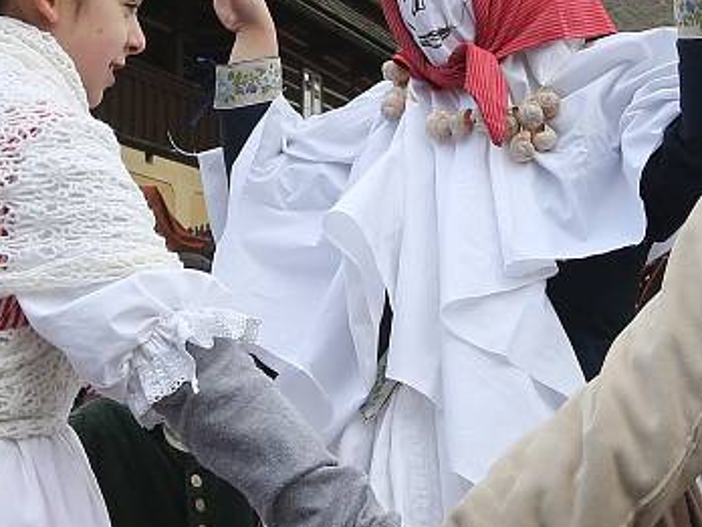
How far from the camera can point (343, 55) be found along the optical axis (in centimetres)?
1888

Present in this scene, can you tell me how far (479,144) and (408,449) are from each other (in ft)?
1.79

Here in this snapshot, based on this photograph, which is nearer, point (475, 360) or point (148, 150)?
point (475, 360)

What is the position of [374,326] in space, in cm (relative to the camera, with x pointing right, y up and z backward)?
(4, -10, -252)

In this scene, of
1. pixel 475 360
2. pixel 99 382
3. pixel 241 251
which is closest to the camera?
pixel 99 382

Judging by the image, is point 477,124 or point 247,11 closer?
point 477,124

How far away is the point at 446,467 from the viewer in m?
2.35

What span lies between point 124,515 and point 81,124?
1.86 metres

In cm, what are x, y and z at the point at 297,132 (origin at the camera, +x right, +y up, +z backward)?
(-10, 25, -294)

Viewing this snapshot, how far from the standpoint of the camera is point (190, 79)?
53.8ft

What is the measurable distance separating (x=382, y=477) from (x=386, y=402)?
0.16 meters

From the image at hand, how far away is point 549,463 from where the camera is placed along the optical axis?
1.61 meters

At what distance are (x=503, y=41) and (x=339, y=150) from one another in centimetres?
38

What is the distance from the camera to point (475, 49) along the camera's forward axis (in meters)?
2.65

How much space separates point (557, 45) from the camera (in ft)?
8.78

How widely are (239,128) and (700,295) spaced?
5.15ft

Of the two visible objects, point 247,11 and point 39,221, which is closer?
point 39,221

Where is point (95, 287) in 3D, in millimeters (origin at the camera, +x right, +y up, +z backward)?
(-319, -30, -1990)

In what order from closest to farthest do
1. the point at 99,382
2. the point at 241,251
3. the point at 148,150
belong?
1. the point at 99,382
2. the point at 241,251
3. the point at 148,150

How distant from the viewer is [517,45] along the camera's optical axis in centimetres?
266

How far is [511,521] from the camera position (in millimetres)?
1591

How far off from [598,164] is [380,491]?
63cm

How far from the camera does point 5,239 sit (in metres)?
2.04
